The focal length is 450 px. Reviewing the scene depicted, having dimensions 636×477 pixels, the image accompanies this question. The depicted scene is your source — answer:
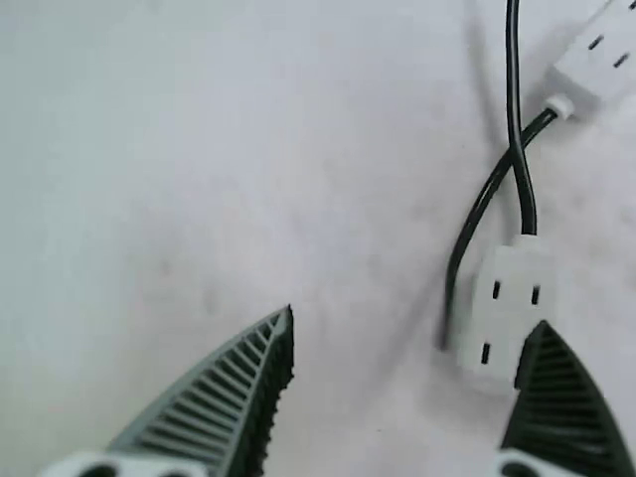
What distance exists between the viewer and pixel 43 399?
0.663 feet

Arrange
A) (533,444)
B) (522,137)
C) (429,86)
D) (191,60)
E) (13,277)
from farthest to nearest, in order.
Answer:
(191,60) → (13,277) → (429,86) → (522,137) → (533,444)

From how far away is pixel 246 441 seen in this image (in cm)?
8.4

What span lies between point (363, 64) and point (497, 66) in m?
0.065

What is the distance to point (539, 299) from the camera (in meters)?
0.157

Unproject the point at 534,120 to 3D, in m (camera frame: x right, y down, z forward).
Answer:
(0.090, -0.049, 0.189)

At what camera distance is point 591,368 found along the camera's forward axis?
151 mm

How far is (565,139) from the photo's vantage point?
7.32 inches

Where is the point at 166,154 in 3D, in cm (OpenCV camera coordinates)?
(-8.2, -4.5, 24.2)

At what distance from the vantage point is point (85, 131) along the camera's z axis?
26.7 cm

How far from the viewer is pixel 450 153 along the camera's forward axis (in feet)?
0.647

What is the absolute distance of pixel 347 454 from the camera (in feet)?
0.526

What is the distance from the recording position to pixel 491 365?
0.153m

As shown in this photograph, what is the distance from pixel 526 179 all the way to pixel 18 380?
0.242m

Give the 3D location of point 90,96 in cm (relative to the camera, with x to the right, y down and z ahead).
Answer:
(-14.1, -8.8, 27.9)

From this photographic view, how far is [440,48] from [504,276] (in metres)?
0.123

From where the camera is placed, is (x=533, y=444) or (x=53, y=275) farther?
(x=53, y=275)

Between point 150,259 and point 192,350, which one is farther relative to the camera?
point 150,259

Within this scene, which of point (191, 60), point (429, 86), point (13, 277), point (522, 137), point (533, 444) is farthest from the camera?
point (191, 60)

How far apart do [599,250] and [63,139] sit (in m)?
0.284

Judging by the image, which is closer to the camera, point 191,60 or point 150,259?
point 150,259

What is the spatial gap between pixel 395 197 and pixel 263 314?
0.076 m

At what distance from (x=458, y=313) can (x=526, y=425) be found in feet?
0.278
